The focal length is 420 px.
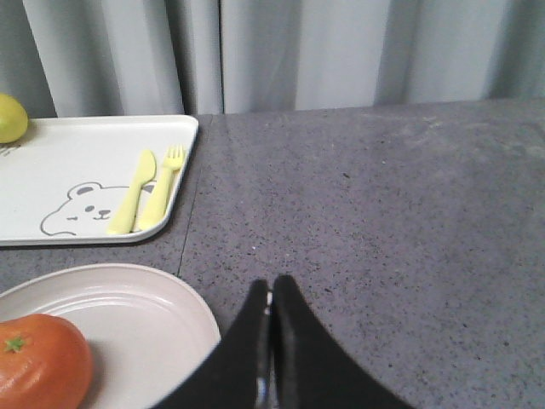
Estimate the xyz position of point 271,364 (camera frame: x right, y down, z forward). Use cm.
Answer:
(0.0, 3.7, 9.2)

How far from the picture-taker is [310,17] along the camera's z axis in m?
0.587

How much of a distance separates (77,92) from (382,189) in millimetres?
463

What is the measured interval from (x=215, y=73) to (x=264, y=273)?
1.167 ft

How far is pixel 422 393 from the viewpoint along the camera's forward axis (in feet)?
0.874

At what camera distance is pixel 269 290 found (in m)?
0.111

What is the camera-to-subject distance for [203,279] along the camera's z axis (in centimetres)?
35.4

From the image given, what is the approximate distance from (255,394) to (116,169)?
0.477 meters

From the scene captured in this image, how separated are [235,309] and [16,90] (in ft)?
1.727

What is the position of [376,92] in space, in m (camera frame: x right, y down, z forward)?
(0.163, -0.155, 0.640)

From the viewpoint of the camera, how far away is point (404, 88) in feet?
2.167

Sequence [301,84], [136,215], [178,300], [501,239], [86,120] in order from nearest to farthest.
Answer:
[178,300]
[501,239]
[136,215]
[86,120]
[301,84]

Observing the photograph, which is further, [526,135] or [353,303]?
[526,135]

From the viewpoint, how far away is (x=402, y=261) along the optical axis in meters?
0.363

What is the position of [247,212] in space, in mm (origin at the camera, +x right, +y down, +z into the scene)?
(-23, 18, 428)

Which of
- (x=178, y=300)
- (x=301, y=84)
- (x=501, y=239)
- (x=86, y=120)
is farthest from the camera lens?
(x=301, y=84)

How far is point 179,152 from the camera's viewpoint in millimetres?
516

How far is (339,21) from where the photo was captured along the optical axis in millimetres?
584

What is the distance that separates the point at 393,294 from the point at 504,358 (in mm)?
83

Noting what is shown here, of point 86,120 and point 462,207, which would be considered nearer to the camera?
point 462,207

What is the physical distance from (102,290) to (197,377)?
29.2 centimetres

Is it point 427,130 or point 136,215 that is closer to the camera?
point 136,215

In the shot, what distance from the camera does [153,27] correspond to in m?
0.566
